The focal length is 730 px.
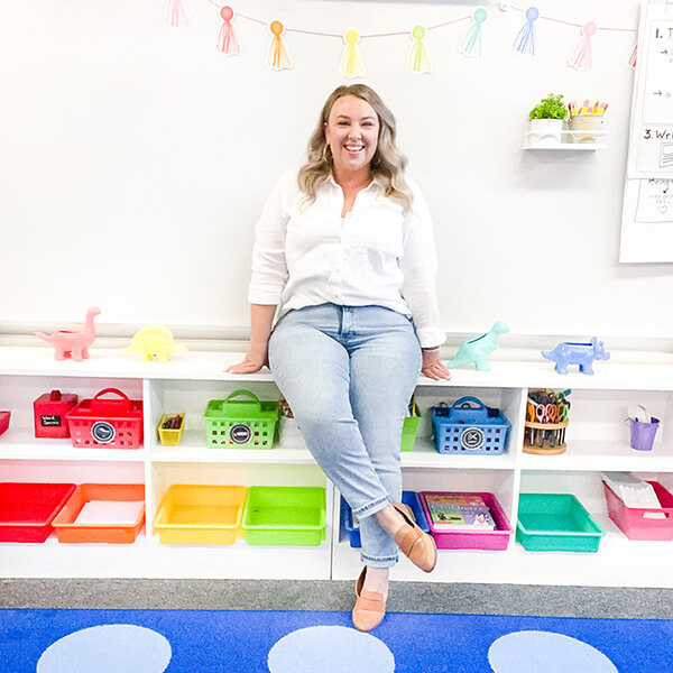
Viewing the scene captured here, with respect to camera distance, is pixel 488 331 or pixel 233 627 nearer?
pixel 233 627

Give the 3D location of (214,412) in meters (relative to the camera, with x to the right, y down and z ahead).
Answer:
(-0.37, 0.23, 2.19)

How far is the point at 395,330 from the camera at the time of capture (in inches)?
79.4

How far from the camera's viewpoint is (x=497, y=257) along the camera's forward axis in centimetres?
229

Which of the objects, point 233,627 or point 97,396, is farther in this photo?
point 97,396

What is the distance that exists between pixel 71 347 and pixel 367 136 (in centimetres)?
104

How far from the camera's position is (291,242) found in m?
2.01

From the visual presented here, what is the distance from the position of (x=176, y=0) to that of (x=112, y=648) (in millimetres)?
1764

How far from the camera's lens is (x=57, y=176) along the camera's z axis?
7.24ft

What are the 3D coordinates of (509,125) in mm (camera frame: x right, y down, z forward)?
(527, -642, 2207)

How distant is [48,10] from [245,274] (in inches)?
37.3

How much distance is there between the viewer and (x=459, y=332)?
91.1 inches

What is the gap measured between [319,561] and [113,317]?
3.23 feet

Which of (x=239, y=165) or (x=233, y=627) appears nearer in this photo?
(x=233, y=627)

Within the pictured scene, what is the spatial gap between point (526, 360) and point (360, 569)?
84 cm

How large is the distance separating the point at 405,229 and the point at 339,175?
238 millimetres

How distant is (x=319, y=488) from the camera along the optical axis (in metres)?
2.36

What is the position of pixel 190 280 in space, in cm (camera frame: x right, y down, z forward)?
(-46, -17, 228)

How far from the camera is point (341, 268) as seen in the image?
1.96 m

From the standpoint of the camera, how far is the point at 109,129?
218cm

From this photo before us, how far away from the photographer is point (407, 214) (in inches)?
79.5
